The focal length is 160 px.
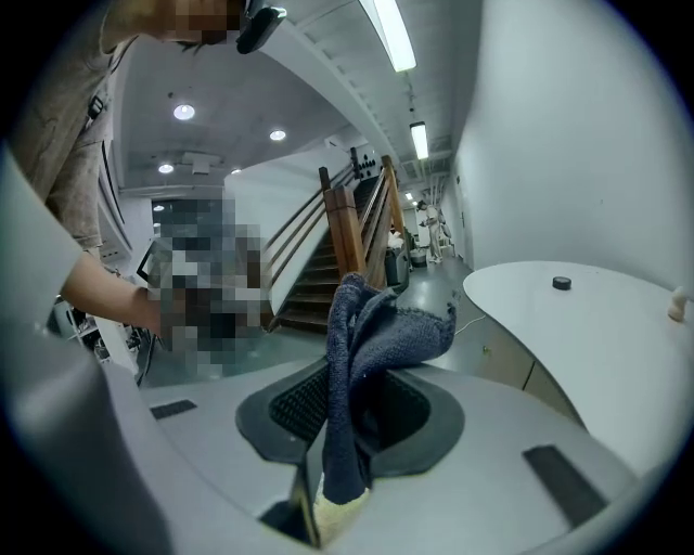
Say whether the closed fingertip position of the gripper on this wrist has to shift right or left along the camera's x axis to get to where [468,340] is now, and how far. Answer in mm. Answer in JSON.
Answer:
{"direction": "right", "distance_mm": 950}

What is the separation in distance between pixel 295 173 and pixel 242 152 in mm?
3864

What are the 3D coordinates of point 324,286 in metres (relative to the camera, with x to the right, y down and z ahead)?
(-0.334, 0.124, 2.052)

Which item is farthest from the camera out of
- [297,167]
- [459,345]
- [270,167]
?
[297,167]

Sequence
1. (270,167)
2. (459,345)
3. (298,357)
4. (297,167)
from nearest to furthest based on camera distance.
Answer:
(459,345) → (298,357) → (270,167) → (297,167)

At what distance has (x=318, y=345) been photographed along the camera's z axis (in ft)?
4.928

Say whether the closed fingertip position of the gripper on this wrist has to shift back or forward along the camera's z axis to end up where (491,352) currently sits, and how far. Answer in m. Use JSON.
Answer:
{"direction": "forward", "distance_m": 0.226}

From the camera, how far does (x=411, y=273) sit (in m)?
3.272

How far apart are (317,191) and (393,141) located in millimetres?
1691

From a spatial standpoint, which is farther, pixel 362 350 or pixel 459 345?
pixel 459 345

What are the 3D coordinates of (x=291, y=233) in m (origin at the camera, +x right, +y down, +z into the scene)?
(-0.937, -0.677, 2.434)

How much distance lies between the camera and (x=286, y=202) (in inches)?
93.33

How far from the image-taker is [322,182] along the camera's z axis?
3.082 metres

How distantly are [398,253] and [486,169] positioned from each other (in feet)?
4.969

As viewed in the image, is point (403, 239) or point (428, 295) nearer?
point (428, 295)

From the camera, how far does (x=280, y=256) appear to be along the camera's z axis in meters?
2.244

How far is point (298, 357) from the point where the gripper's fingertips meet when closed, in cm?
149.9

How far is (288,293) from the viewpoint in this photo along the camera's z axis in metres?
2.281

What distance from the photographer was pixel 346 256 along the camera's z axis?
113.4cm

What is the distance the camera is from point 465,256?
3.160m

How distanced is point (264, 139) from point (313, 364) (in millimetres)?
6414

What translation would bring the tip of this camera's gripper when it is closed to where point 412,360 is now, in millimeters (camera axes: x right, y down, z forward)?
(41, -7, -24)

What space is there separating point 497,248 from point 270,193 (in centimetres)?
294.4

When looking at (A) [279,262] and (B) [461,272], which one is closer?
(A) [279,262]

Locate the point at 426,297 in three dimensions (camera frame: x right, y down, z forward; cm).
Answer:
(100.7, 27.6, 207.5)

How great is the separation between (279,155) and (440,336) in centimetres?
661.2

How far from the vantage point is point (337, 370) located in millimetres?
88
